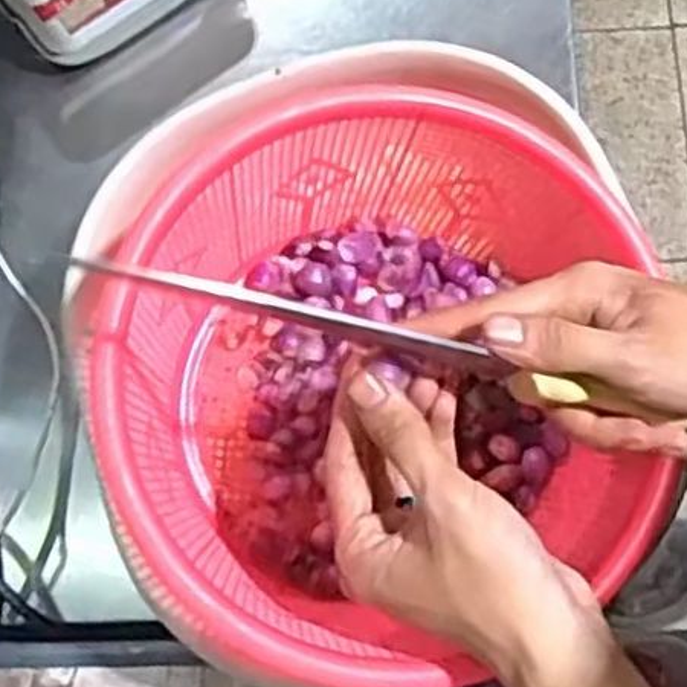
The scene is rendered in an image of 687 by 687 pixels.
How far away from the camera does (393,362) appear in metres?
0.413

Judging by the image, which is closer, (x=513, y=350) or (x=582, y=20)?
(x=513, y=350)

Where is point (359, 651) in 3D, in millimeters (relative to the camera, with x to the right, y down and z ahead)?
(8, 126, 435)

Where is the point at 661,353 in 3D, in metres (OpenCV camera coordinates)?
(0.125, 0.004, 0.384)

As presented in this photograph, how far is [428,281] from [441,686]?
0.227 meters

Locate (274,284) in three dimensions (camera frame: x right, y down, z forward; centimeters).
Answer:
(-3.7, -3.3, 55.5)

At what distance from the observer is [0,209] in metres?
0.677

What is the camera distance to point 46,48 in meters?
0.671

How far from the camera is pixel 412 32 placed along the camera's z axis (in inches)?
26.10

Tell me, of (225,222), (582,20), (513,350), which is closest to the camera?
(513,350)

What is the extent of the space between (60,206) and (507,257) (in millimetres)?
290

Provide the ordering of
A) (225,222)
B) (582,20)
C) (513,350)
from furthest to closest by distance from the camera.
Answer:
(582,20) → (225,222) → (513,350)

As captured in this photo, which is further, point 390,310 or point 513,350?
point 390,310

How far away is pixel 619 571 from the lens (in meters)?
0.430

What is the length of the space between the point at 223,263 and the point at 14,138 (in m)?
0.232

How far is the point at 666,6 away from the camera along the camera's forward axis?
155.1 centimetres

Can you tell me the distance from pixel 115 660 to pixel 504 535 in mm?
273

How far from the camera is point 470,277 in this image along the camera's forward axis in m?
0.559

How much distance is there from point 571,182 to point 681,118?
114.6cm

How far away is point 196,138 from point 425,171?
139mm

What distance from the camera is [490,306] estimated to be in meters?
0.406

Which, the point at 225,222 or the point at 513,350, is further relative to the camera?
the point at 225,222

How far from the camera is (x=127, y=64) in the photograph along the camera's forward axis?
69.6 centimetres
